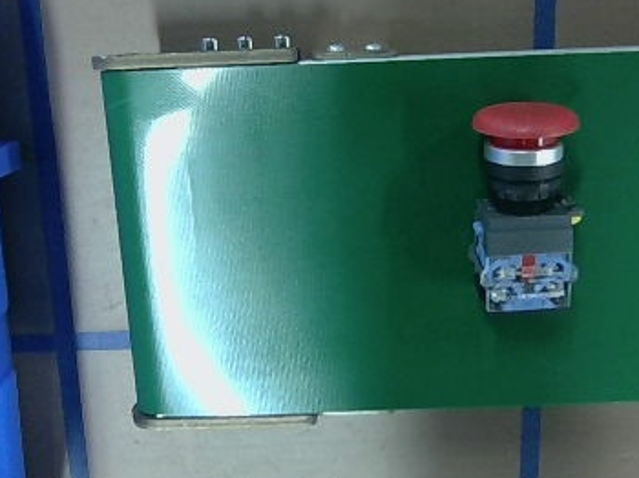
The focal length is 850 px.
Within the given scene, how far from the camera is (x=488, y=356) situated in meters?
0.360

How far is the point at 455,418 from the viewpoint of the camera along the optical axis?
445 mm

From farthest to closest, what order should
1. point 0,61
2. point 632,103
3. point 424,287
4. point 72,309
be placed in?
point 72,309 > point 0,61 > point 424,287 > point 632,103

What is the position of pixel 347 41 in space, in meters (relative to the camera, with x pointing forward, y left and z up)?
(0.395, -0.013, 0.093)

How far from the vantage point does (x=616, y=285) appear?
1.148 feet

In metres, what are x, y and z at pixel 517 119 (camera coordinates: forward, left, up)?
(0.321, -0.076, 0.046)

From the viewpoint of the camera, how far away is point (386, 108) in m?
0.334

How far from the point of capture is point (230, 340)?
361mm

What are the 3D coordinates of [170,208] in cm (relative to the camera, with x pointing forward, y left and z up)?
(34.8, 6.1, 1.2)

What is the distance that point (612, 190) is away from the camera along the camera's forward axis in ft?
1.114

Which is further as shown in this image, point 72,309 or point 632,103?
point 72,309

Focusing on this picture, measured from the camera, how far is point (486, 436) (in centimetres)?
44.7

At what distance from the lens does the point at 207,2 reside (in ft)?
1.288

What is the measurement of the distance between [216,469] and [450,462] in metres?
0.125

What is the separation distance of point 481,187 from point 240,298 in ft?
0.361

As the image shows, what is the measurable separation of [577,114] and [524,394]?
0.122 meters

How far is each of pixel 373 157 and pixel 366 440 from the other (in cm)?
17.8

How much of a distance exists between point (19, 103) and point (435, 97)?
204 mm

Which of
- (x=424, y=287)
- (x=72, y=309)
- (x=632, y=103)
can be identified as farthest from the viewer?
(x=72, y=309)

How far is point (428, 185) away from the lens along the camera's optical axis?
13.44 inches

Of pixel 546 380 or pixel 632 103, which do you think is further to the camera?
pixel 546 380

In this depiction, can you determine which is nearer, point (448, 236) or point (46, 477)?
point (448, 236)

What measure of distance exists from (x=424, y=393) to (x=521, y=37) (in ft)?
0.559
